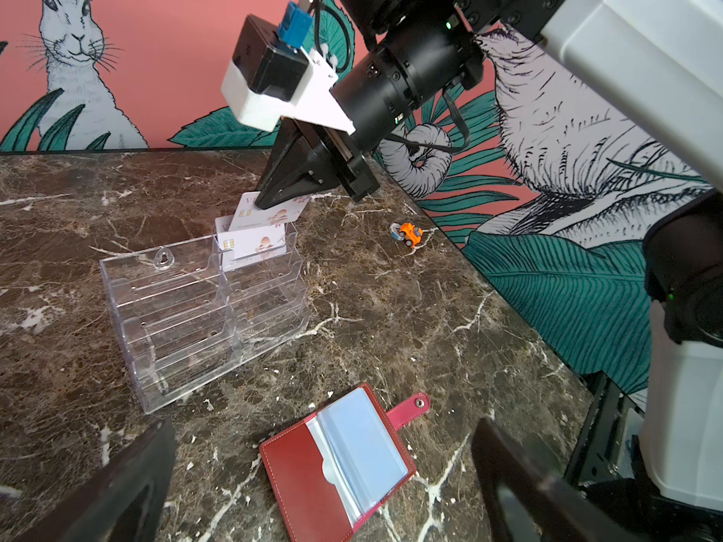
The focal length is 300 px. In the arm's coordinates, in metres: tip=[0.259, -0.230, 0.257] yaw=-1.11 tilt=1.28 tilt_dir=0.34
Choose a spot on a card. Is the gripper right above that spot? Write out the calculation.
Card: pixel (255, 245)
Going straight down, the gripper lands at: (215, 530)
Gap right in the image: about -0.023 m (measured in the arm's xy plane; from this camera angle, the point appears right of the landing spot)
Gap up in the image: about 0.229 m
Image right, in the arm's axes = (cos(yaw), sin(yaw)) = (cos(-1.11), sin(-1.11)) = (0.445, -0.896)
Image up, in the arm's axes = (-sin(yaw), cos(yaw)) = (0.896, 0.445)
Move = gap right * image right + gap up * image up = -0.023 * (0.445, -0.896) + 0.229 * (0.896, 0.445) = (0.195, 0.123) m
New position = tip + move = (0.259, -0.230) + (0.195, 0.123) = (0.454, -0.107) m
Length of the move = sqrt(0.195^2 + 0.123^2) = 0.231 m
Lined up (within 0.02 m)? 0.231 >= 0.02, so no
